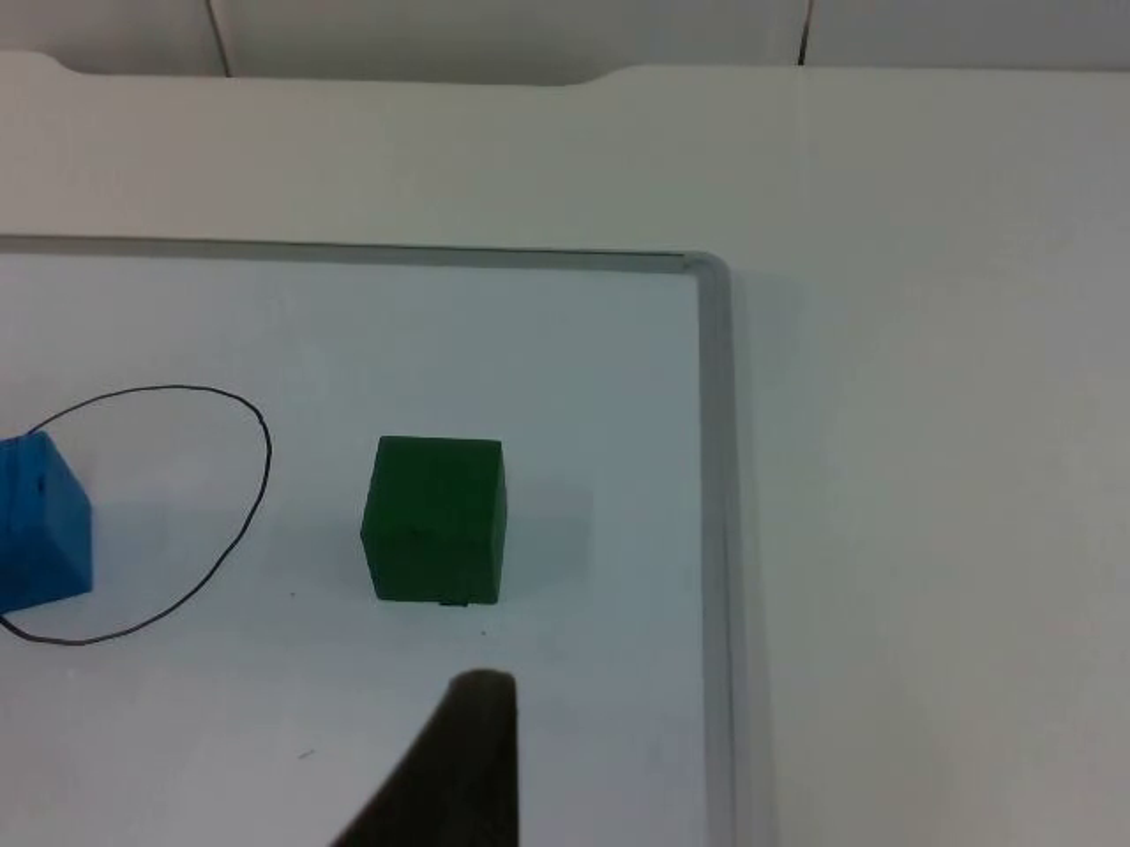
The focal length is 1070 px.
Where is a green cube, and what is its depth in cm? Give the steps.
Position in the image: (438, 516)
Opposite edges: (430, 603), (437, 437)
Apparent span = sqrt((437 - 430)^2 + (603 - 437)^2) = 166 px
Physical span: about 6.7 cm
Depth = focal length * physical span / apparent span = 1070 * 6.7 / 166 = 43.2 cm
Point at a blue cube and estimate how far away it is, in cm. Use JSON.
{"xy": [36, 532], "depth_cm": 40.9}
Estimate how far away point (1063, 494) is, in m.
0.47
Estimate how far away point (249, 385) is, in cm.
52.4
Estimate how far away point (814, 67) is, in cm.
70.5
